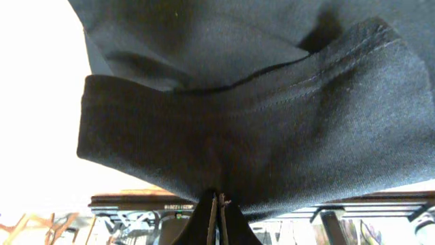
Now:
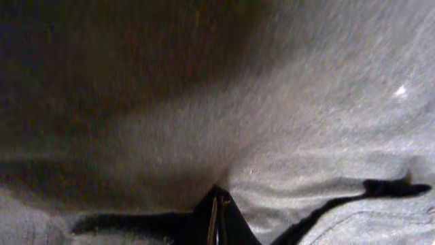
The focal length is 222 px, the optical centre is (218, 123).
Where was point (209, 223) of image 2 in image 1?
on the gripper
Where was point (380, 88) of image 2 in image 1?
out of view
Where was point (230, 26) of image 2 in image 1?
out of view
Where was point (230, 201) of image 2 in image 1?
on the gripper
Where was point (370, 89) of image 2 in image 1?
out of view
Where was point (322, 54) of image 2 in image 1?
out of view
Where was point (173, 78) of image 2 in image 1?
out of view
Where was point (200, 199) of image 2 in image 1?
on the gripper
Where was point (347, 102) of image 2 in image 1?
out of view
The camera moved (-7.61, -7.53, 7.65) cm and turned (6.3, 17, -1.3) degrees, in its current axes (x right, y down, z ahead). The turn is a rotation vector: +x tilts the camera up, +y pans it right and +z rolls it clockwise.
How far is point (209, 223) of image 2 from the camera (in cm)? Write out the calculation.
Same point in image 1: it moves with the camera, so can't triangulate
Depth by eye ≈ 6.6 cm
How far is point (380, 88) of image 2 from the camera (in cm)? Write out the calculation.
Same point in image 1: out of view, so can't triangulate
Depth by eye ≈ 7.1 cm
